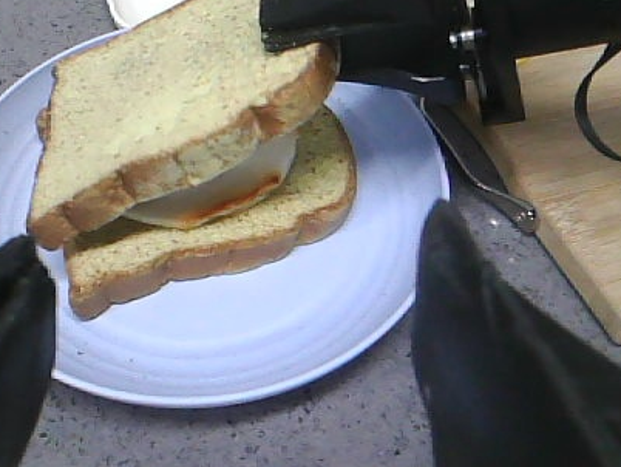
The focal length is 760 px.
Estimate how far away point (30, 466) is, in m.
0.280
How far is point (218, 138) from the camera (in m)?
0.286
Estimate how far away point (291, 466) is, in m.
0.281
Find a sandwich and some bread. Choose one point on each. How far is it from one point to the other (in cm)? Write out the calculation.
Sandwich: at (195, 160), depth ≈ 29.1 cm
Bread: at (122, 260), depth ≈ 31.6 cm
Offset in the image plane ≈ 5.3 cm
Depth offset = 31.6 − 29.1 = 2.5 cm
Straight-line distance = √(offset in the image plane² + depth offset²) = √(5.3² + 2.5²) = 5.9 cm
